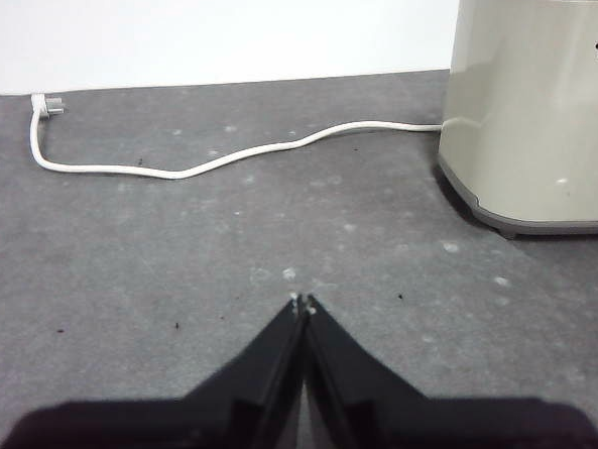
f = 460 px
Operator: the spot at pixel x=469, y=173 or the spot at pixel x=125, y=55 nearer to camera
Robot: The spot at pixel x=469, y=173.
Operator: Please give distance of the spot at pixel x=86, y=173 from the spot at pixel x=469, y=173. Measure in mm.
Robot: 367 millimetres.
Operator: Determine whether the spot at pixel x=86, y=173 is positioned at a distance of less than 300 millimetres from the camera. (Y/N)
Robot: N.
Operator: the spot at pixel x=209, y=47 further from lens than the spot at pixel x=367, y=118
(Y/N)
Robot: Y.
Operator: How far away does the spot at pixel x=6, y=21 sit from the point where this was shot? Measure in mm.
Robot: 647 millimetres.
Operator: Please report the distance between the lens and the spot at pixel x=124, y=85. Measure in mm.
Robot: 713 millimetres.
